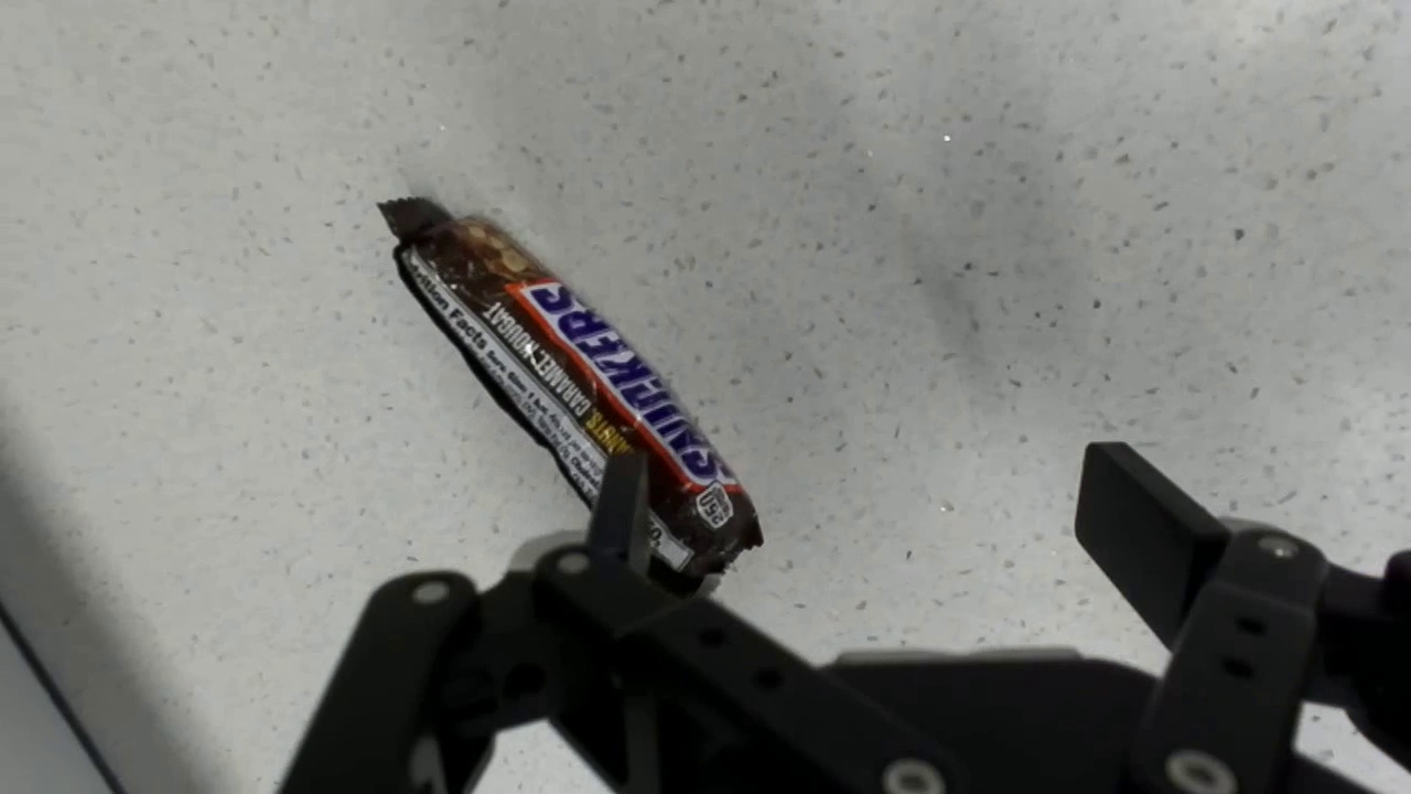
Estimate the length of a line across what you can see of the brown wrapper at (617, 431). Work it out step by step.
Real span ≈ 13.1 cm
Opposite edges: (408, 198), (732, 560)
Span in the image = sqrt((732 - 408)^2 + (560 - 198)^2) = 486 px
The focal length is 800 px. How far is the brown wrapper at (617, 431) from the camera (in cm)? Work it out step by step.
Depth = focal length * real span / span in the image = 800 * 13.1 / 486 = 21.6 cm
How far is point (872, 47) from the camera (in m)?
0.191
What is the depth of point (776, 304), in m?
0.217
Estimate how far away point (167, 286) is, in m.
0.281
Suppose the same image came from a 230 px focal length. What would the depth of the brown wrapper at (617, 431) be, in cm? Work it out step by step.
Depth = focal length * real span / span in the image = 230 * 13.1 / 486 = 6.2 cm
